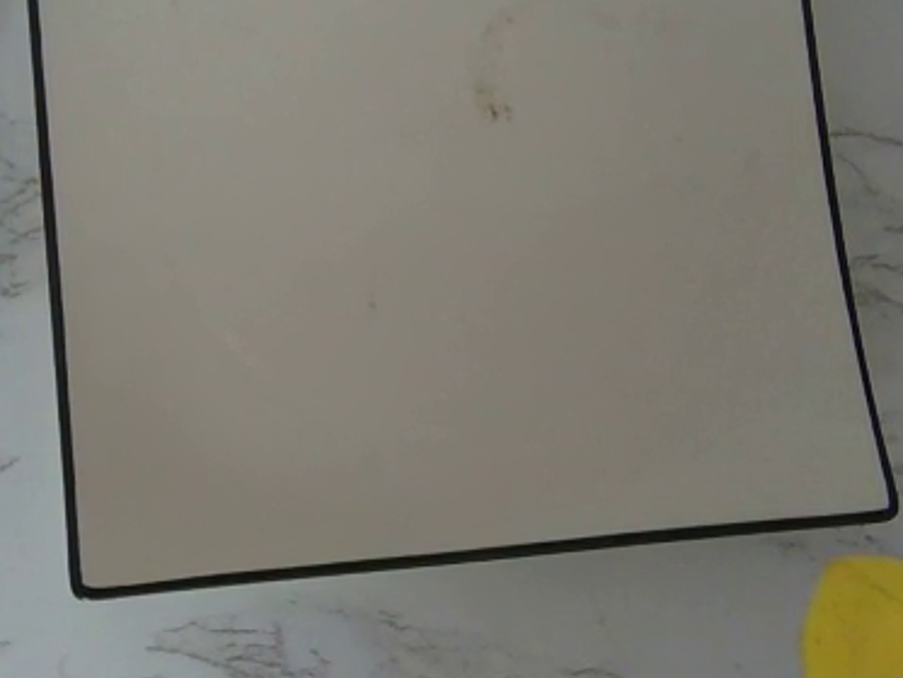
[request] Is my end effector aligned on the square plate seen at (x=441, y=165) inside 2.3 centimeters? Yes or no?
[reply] no
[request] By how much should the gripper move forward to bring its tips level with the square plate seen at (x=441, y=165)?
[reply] Along the gripper's pointing direction, the square plate seen at (x=441, y=165) lies ahead of the fingertips by 7.4 inches.
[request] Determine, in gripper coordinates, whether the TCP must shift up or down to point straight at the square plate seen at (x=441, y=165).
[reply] In the end effector's frame, the vertical direction toward the square plate seen at (x=441, y=165) is down.
